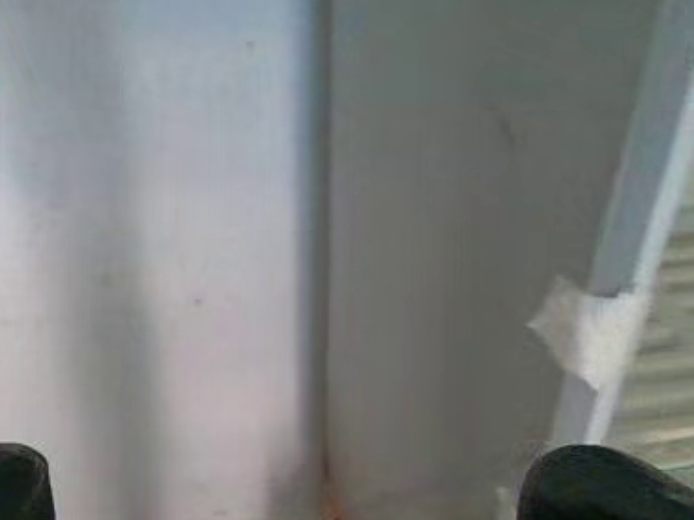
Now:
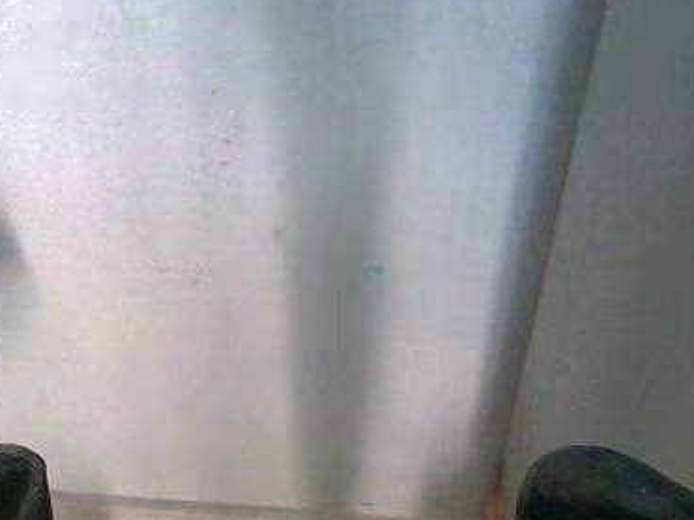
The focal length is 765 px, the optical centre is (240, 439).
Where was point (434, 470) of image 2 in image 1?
[273, 473]
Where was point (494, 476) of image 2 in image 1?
[324, 470]
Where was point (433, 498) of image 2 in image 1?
[275, 499]
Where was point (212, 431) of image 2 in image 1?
[70, 466]
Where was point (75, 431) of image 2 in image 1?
out of view
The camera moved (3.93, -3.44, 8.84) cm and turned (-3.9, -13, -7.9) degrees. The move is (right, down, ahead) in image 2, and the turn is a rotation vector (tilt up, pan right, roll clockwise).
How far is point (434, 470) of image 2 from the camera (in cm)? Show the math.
Same point in image 1: (273, 473)
Lens distortion: small
Corrected for the turn = (273, 473) rotated by (3.9, 13, 7.9) degrees = (450, 438)
Disparity in y = 438 - 470 = -32 px
Pixels from centre = 438 - 439 = -1 px
Depth = (focal length · move down - pixels from centre · move ahead) / disparity = (765 · (-3.44) - (-1) · 8.84) / (-32) = (-2631.6 - (-8.84)) / (-32) = -2622.76 / (-32) = 82.0 cm
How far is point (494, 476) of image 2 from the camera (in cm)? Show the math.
Same point in image 1: (324, 470)
Lens distortion: small
Corrected for the turn = (324, 470) rotated by (3.9, 13, 7.9) degrees = (505, 442)
Disparity in y = 442 - 476 = -34 px
Pixels from centre = 442 - 439 = 3 px
Depth = (focal length · move down - pixels from centre · move ahead) / disparity = (765 · (-3.44) - 3 · 8.84) / (-34) = (-2631.6 - 26.52) / (-34) = -2658.12 / (-34) = 78.2 cm
